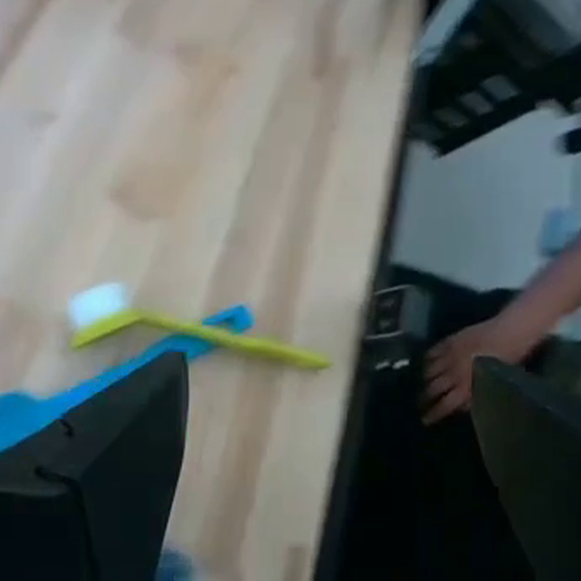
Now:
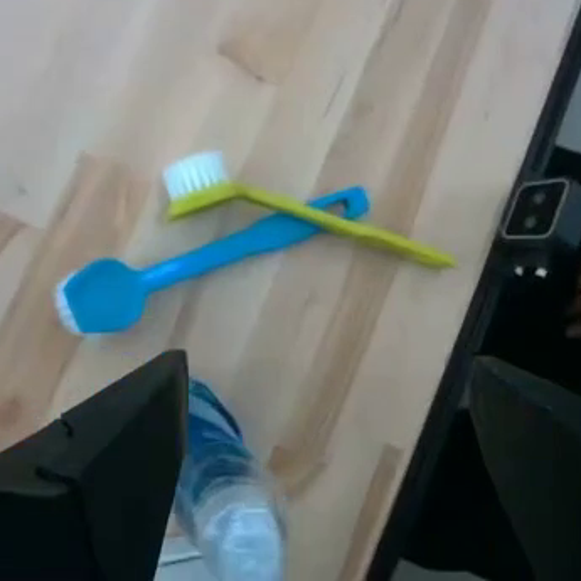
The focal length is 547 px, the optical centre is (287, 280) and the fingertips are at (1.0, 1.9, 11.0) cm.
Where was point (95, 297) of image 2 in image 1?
[0, 430]
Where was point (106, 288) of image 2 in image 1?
[11, 420]
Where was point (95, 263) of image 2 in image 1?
out of view
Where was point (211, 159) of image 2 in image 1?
[113, 289]
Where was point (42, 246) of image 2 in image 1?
out of view
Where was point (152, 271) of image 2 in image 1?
[55, 399]
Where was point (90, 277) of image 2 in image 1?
out of view
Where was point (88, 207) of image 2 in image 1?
out of view
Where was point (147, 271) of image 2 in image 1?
[50, 400]
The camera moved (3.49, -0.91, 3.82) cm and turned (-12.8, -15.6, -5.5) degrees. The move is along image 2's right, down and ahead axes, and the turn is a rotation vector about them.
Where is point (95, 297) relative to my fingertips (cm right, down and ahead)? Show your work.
Same point in image 1: (0, 430)
Lens distortion: small
Without the rotation = (0, 430) rotated by (12.8, 15.6, 5.5) degrees = (170, 278)
Parallax in x = 170 − 95 = 75 px
Pixels from centre = 170 − 287 = -117 px
Depth = (focal length × move right − pixels from centre × move ahead) ÷ parallax = (547 × 3.49 − (-117) × 3.82) ÷ 75 = (1909.03 − (-446.94)) ÷ 75 = 2355.97 ÷ 75 = 31.4 cm
Right of the camera = (x − centre x) × depth ÷ focal length = (95 − 287) × 31.4 ÷ 547 = -11.0 cm
Down from the camera = (y − centre y) × depth ÷ focal length = (297 − 280) × 31.4 ÷ 547 = 1.0 cm
Offset = (right, down, depth) − fingertips = (-11.0, 1.0, 31.4) − (1.0, 1.9, 11.0) = (-12.0, -0.9, 20.4) cm
Between the fingers? no
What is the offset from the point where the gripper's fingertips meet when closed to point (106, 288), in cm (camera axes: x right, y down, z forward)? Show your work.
Same point in image 1: (11, 420)
Lens distortion: small
Without the rotation = (11, 420) rotated by (12.8, 15.6, 5.5) degrees = (179, 270)
Parallax in x = 179 − 106 = 73 px
Pixels from centre = 179 − 287 = -108 px
Depth = (focal length × move right − pixels from centre × move ahead) ÷ parallax = (547 × 3.49 − (-108) × 3.82) ÷ 73 = (1909.03 − (-412.56)) ÷ 73 = 2321.59 ÷ 73 = 31.8 cm
Right of the camera = (x − centre x) × depth ÷ focal length = (106 − 287) × 31.8 ÷ 547 = -10.5 cm
Down from the camera = (y − centre y) × depth ÷ focal length = (288 − 280) × 31.8 ÷ 547 = 0.5 cm
Offset = (right, down, depth) − fingertips = (-10.5, 0.5, 31.8) − (1.0, 1.9, 11.0) = (-11.5, -1.4, 20.8) cm
Between the fingers? no
